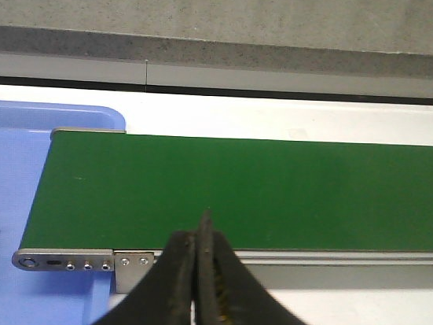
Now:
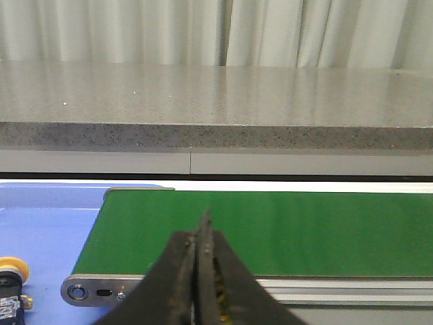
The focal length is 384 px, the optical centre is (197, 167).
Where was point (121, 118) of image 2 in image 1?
[66, 21]
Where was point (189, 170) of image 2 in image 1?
[145, 81]
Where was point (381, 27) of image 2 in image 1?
out of view
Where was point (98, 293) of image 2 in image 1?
[48, 262]
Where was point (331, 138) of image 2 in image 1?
[294, 58]
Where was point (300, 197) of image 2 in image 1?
[250, 146]
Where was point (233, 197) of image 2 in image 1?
[185, 145]
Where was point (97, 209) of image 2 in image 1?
[47, 132]
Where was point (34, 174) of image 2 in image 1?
out of view
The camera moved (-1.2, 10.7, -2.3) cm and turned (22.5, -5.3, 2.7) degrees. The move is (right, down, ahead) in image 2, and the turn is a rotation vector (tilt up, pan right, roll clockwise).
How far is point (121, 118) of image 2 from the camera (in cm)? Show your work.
In image 1: (66, 21)
Lens distortion: small
Without the rotation = (66, 21) rotated by (-22.5, 5.3, -2.7) degrees = (109, 185)
Shift in y = 185 − 118 = 67 px
Pixels from centre = 185 − 167 = 18 px
Depth = (focal length × move down − pixels from centre × move ahead) / shift = (384 × 10.7 − 18 × (-2.3)) / 67 = (4108.8 − (-41.4)) / 67 = 4150.2 / 67 = 61.9 cm
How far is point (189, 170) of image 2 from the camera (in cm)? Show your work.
In image 1: (145, 81)
Lens distortion: small
Without the rotation = (145, 81) rotated by (-22.5, 5.3, -2.7) degrees = (181, 236)
Shift in y = 236 − 170 = 66 px
Pixels from centre = 236 − 167 = 69 px
Depth = (focal length × move down − pixels from centre × move ahead) / shift = (384 × 10.7 − 69 × (-2.3)) / 66 = (4108.8 − (-158.7)) / 66 = 4267.5 / 66 = 64.7 cm
